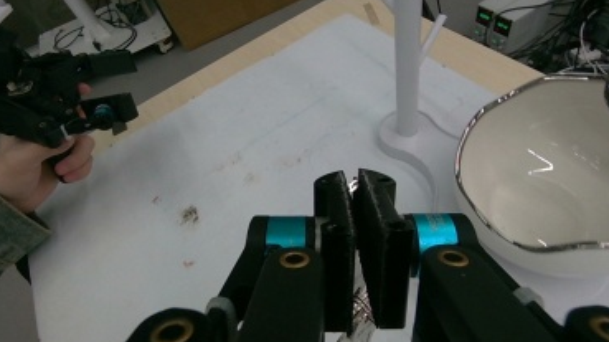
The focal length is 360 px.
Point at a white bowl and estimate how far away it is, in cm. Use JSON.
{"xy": [558, 189], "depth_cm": 28.9}
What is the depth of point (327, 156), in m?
0.38
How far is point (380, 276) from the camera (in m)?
0.08
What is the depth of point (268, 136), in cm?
41.9
